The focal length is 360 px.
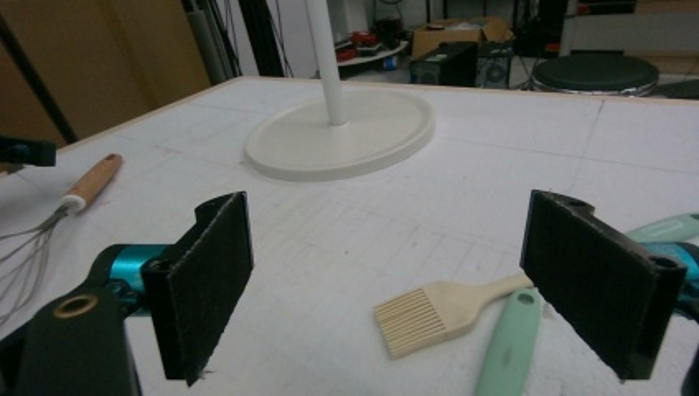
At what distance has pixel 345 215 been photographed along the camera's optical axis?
0.889 feet

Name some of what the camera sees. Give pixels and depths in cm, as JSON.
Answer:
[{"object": "whisk", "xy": [51, 223], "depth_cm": 33.3}]

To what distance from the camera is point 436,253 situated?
223mm

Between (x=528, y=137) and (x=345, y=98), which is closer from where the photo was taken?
(x=528, y=137)

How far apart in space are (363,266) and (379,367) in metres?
0.067

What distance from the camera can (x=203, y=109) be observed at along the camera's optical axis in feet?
1.868

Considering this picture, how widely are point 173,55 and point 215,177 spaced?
1948 mm

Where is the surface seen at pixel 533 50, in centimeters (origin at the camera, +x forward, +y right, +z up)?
(262.7, 135.2, 108.4)

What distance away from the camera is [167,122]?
0.545 metres

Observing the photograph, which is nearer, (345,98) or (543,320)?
(543,320)

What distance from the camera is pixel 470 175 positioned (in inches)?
11.37

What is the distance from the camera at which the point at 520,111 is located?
1.225 ft

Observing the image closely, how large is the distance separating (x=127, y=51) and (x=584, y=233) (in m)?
2.187

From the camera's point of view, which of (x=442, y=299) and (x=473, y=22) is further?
(x=473, y=22)

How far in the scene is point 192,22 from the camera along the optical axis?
81.19 inches

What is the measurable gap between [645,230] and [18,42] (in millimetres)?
2110

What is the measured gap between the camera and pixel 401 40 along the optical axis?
3137mm

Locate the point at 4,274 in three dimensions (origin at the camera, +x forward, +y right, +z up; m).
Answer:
(0.280, -0.272, -0.061)
